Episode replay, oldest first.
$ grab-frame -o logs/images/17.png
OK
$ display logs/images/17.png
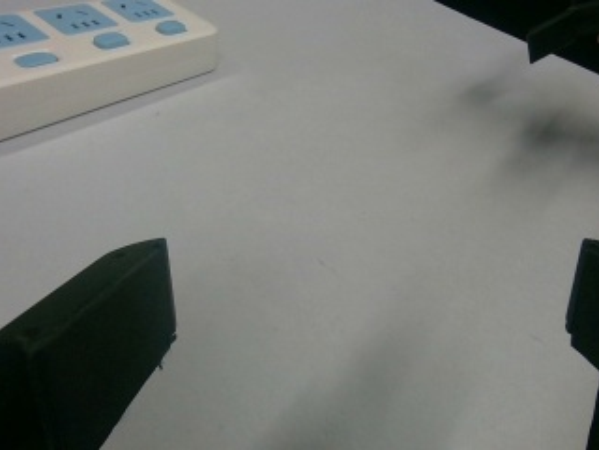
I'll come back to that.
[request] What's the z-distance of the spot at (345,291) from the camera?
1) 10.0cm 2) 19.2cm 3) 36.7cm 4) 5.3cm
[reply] 2
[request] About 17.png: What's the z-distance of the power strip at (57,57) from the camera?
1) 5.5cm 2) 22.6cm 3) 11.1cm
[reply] 2
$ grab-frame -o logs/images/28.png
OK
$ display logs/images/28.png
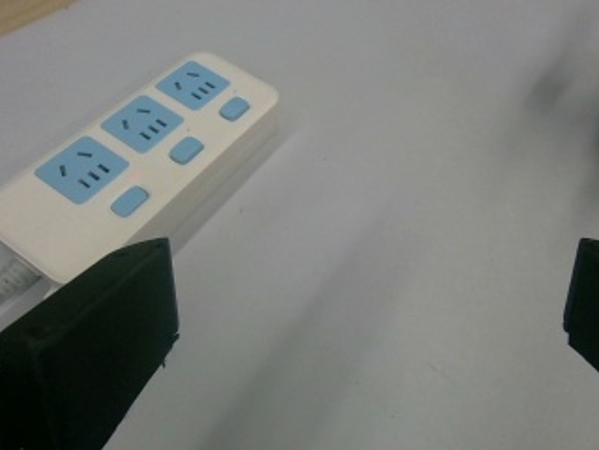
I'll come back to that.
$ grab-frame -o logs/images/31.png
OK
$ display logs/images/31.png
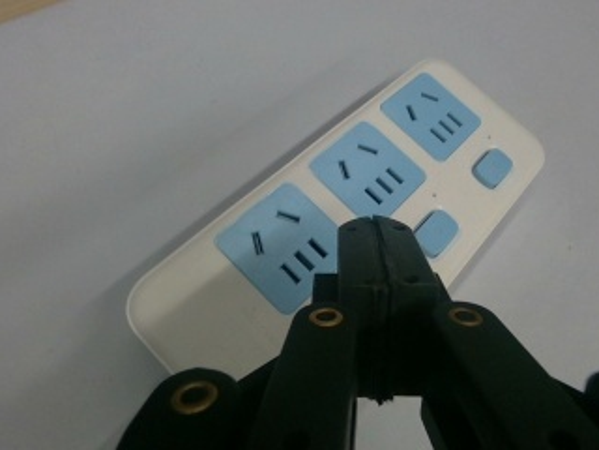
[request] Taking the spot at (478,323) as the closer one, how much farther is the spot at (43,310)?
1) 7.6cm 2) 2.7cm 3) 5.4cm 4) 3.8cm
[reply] 1
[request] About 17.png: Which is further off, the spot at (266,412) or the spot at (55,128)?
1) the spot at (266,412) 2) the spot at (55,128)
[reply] 2
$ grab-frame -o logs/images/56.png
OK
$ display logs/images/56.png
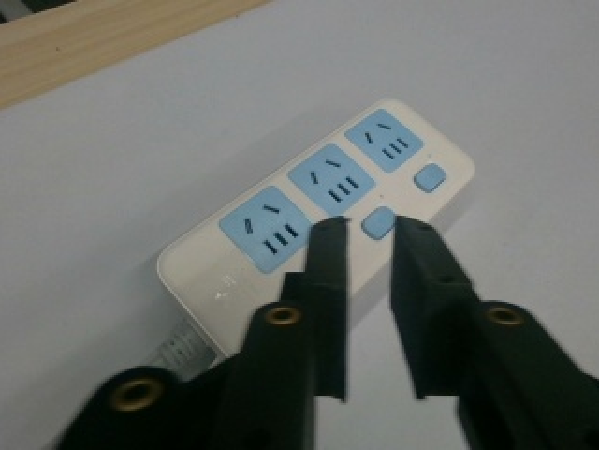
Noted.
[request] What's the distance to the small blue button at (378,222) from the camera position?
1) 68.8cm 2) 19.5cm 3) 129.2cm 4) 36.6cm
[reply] 2
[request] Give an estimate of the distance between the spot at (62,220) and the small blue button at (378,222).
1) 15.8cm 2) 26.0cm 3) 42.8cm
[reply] 1
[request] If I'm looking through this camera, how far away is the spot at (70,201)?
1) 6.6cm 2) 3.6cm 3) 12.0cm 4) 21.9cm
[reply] 4
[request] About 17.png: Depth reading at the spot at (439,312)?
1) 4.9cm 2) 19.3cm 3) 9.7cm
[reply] 2
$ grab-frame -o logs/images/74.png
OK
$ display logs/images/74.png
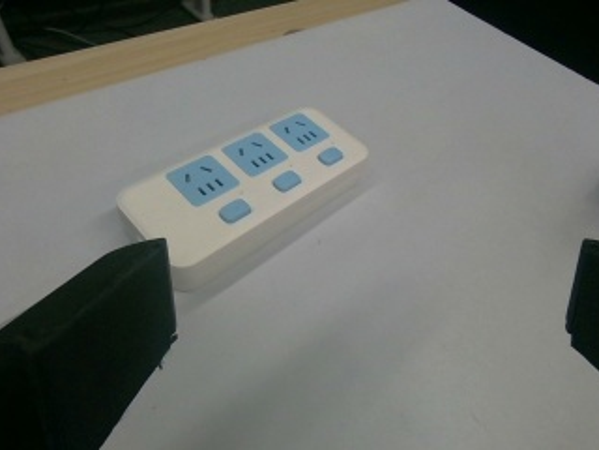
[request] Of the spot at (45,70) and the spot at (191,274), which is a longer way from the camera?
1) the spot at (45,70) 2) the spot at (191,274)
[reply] 1
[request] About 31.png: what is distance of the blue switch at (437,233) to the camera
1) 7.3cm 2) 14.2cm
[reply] 2
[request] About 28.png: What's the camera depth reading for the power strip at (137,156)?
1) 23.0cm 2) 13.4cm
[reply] 1
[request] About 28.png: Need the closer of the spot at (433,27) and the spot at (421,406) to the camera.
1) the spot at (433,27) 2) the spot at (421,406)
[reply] 2
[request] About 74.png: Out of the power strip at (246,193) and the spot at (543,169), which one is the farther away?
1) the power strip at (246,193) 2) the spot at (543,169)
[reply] 2
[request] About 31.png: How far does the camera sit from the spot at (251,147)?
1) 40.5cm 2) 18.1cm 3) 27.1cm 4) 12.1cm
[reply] 2
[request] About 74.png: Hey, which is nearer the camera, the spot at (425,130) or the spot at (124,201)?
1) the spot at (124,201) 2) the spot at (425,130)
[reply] 1
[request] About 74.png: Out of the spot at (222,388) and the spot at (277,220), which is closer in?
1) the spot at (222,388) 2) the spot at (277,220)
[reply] 1
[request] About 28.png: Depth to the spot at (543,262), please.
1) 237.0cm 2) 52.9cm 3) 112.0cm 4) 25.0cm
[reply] 4
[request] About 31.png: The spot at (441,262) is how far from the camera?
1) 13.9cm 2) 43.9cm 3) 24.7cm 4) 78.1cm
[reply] 1
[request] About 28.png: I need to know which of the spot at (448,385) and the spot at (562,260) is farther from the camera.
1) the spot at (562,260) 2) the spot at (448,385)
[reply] 1
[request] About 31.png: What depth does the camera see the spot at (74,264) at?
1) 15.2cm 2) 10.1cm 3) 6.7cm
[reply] 1
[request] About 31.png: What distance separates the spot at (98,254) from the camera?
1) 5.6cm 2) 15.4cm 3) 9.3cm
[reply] 2
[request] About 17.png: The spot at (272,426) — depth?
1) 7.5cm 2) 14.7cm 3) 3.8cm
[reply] 2
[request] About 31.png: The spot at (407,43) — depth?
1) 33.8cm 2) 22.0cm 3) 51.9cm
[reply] 2
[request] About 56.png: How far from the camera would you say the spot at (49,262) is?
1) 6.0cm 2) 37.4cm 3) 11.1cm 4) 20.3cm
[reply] 4
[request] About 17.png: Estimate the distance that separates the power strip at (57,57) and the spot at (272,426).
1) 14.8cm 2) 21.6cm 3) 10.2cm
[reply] 2
